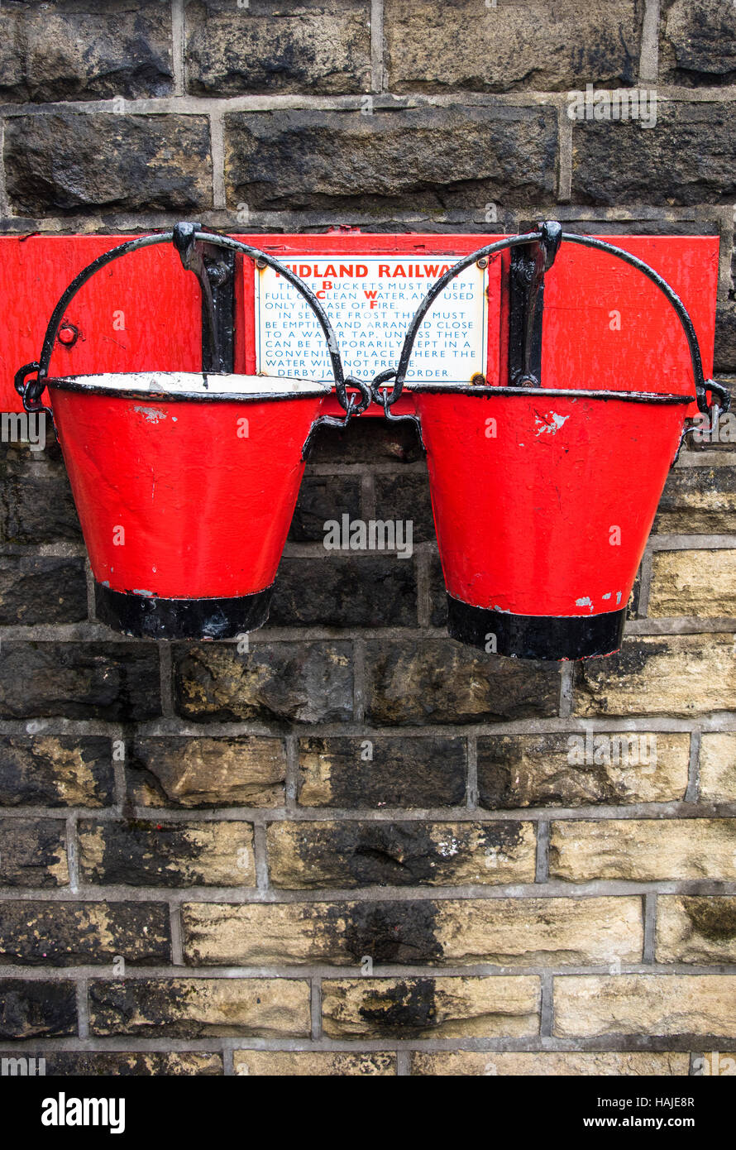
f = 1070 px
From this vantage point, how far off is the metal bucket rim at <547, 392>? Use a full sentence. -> Seen from the camera, the metal bucket rim at <547, 392> lies at a depth of 0.98 m.
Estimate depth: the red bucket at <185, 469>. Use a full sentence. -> The range from the camera to the red bucket at <185, 469> is 1.01 m.
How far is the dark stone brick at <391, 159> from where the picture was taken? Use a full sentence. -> Measured from the camera, the dark stone brick at <391, 159> is 1.31 m away.
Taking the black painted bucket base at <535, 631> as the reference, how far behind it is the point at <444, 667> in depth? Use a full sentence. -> The depth of the point at <444, 667> minus the depth of the black painted bucket base at <535, 631> comes out to 0.33 m.
